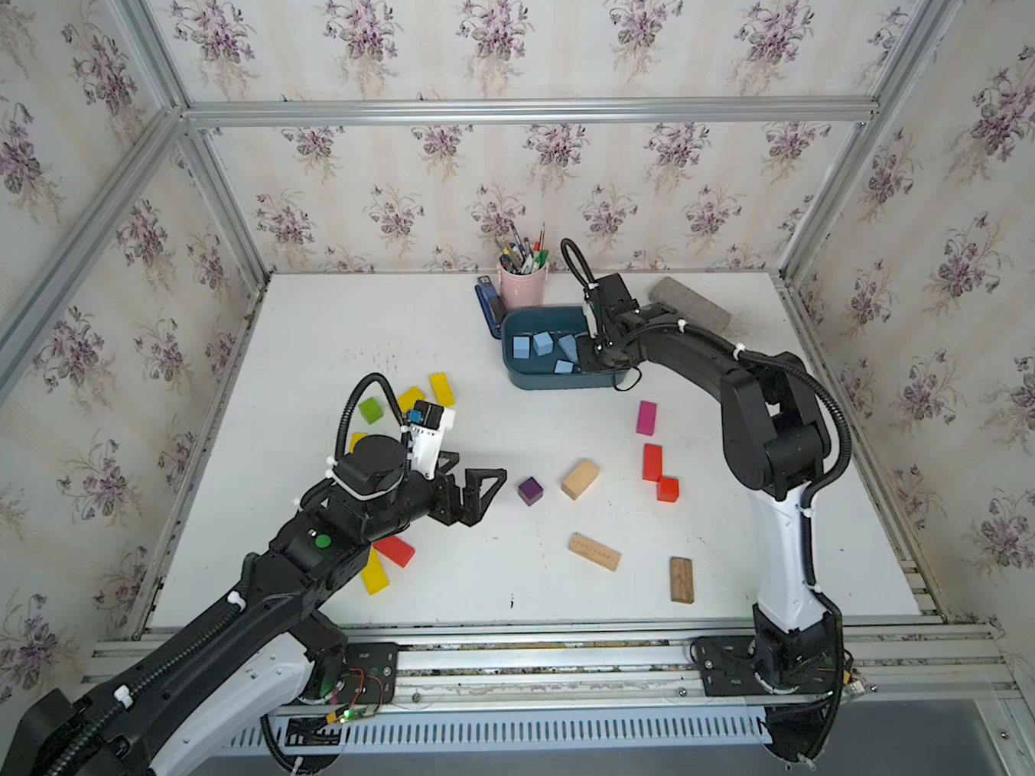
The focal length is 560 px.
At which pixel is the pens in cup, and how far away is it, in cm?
(521, 258), 112.5 cm
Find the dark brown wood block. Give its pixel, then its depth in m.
(681, 569), 0.826 m
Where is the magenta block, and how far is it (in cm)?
(646, 413), 99.9 cm
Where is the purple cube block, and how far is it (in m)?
(529, 490), 0.890 m
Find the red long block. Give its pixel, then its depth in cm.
(652, 452), 95.4 cm
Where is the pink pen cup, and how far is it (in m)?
(516, 291), 1.132 m
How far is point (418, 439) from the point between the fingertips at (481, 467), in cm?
12.3
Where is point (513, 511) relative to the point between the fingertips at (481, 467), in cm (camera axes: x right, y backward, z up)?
4.5, -13.3, -10.4
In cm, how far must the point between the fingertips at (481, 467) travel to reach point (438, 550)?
18.4
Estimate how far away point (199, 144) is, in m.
0.982
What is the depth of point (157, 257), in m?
0.925
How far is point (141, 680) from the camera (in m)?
0.435
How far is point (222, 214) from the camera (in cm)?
109.5
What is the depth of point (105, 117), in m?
0.800
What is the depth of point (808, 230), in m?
1.177
